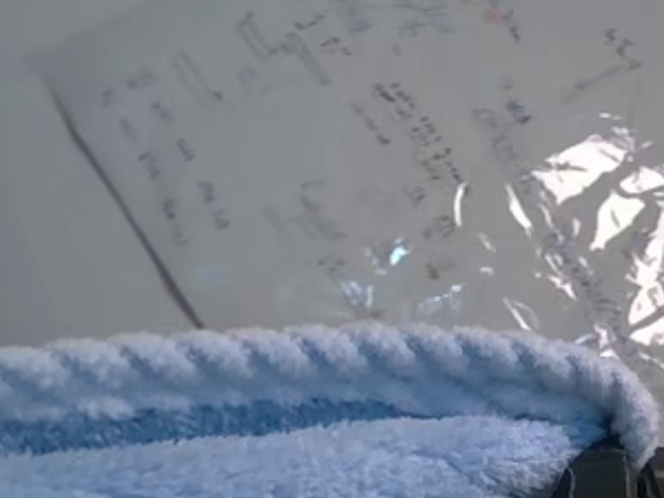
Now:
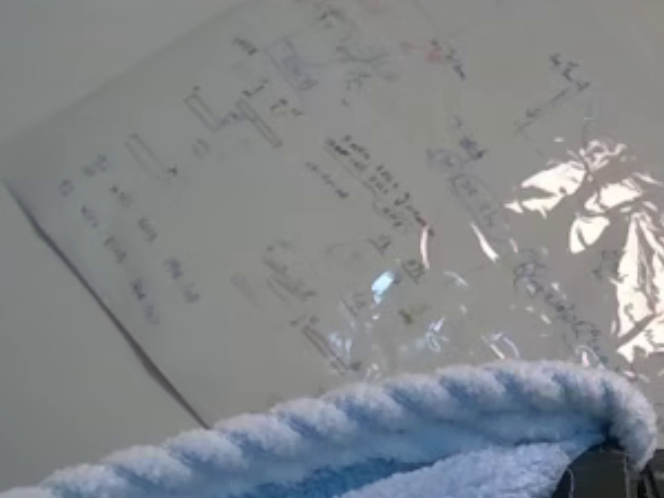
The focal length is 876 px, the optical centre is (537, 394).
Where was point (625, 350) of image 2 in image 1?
[643, 334]
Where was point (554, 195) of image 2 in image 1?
[592, 171]
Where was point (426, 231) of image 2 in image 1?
[461, 188]
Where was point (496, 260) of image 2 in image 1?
[528, 227]
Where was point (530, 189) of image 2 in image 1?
[569, 161]
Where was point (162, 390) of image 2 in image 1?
[180, 312]
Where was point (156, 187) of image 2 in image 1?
[197, 107]
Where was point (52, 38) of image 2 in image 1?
out of view
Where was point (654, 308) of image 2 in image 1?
out of view
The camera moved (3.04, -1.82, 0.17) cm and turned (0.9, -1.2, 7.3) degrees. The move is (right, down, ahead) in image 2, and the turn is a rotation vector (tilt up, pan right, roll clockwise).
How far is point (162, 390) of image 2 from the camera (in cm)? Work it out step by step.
Same point in image 1: (180, 312)
Lens distortion: small
With the camera's turn undone = (180, 312) rotated by (-0.9, 1.2, -7.3) degrees = (195, 371)
Shift in x = 195 - 162 = 33 px
Pixels from centre = 195 - 537 = -342 px
Depth = (focal length × move right - pixels from centre × move ahead) / shift = (876 × 3.04 - (-342) × 0.17) / 33 = (2663.04 - (-58.14)) / 33 = 2721.18 / 33 = 82.5 cm
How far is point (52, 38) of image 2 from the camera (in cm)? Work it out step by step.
Same point in image 1: out of view, so can't triangulate
Depth ≈ 85.7 cm
